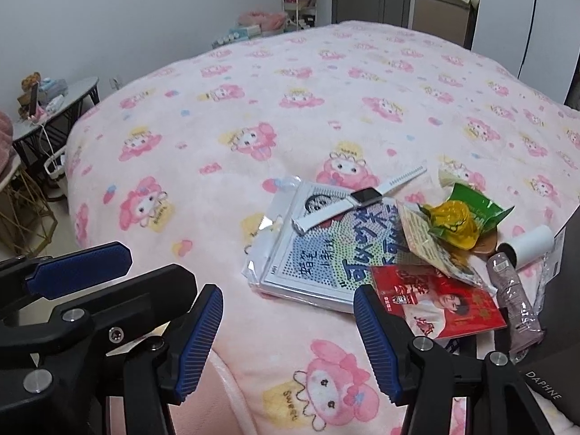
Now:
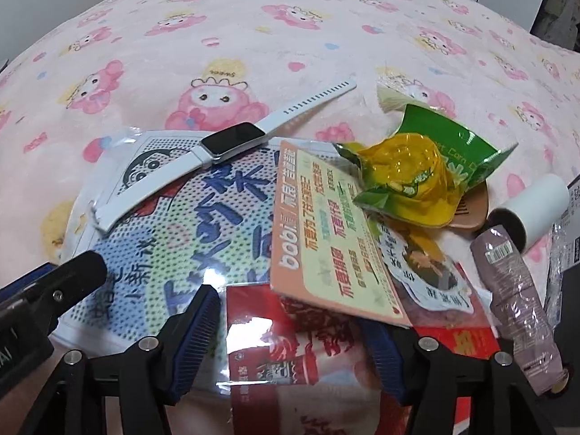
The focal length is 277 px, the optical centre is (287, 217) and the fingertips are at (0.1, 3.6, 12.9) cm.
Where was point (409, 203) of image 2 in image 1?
[453, 235]
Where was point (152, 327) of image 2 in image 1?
[337, 278]
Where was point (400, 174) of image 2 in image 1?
[449, 221]
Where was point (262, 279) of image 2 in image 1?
[389, 262]
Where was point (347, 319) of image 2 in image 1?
[425, 281]
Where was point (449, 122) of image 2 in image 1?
[478, 195]
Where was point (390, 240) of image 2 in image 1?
[442, 252]
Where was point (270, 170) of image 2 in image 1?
[386, 214]
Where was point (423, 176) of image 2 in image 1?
[460, 222]
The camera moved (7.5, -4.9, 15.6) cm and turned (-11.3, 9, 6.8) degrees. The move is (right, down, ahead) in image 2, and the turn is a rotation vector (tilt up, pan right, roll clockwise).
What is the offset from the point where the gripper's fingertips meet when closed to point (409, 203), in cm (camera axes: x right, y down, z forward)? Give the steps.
In image 1: (453, 235)
Lens distortion: large, but it mostly cancels out here
Without the rotation = (453, 235) rotated by (11.3, -9, -6.8) degrees = (398, 165)
Disparity in y = 165 - 203 = -38 px
Pixels from centre = 165 - 217 = -52 px
Depth = (focal length · move down - pixels from centre · move ahead) / disparity = (277 · (-4.9) - (-52) · 15.6) / (-38) = (-1357.3 - (-811.2)) / (-38) = -546.1 / (-38) = 14.4 cm
Right of the camera ≈ 6.8 cm
Down from the camera ≈ -0.8 cm
From the fingertips = (right, down, depth) - fingertips = (6.8, -0.8, 14.4) - (0.1, 3.6, 12.9) = (6.7, -4.4, 1.5) cm
Between the fingers? no
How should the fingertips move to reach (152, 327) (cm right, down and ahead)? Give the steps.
In image 1: (337, 278)
Lens distortion: too large to triangulate
Depth by eye ≈ 11.3 cm
Right of the camera ≈ -6.4 cm
Down from the camera ≈ 5.2 cm
From the fingertips = (right, down, depth) - fingertips = (-6.4, 5.2, 11.3) - (0.1, 3.6, 12.9) = (-6.5, 1.6, -1.6) cm
Between the fingers? no
